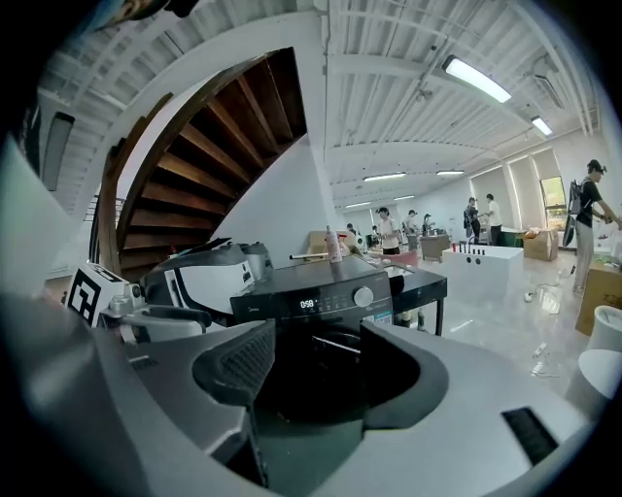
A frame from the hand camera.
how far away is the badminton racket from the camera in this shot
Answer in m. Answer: I can't tell, because I don't see any badminton racket.
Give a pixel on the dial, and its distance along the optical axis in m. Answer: x=363, y=297, 0.44 metres
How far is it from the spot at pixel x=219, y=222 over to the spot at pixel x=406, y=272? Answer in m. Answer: 2.36 metres or so.
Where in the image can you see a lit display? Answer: x=307, y=303
